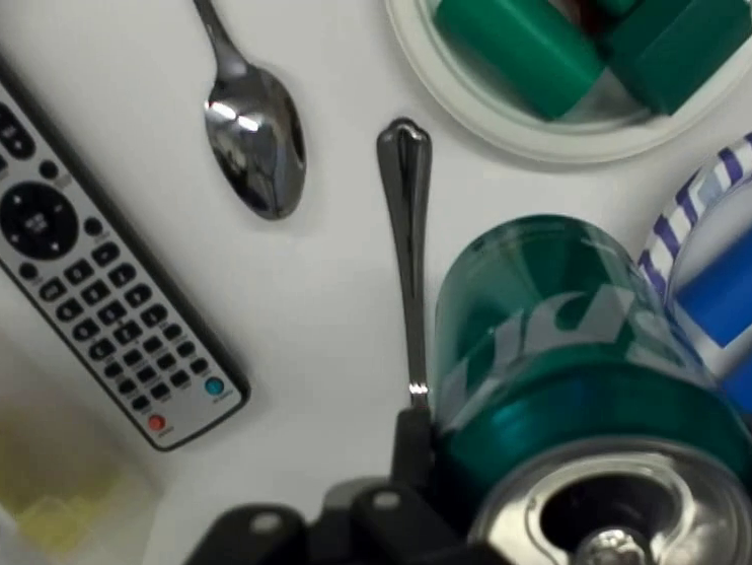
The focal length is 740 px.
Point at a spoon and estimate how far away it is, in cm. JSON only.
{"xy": [257, 143], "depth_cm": 27.8}
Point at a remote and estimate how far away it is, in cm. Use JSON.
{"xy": [80, 273], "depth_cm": 28.7}
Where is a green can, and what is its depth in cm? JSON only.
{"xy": [568, 335], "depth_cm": 14.2}
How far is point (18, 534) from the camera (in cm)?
23.1
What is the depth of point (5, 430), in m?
0.320
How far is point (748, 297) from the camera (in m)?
0.292
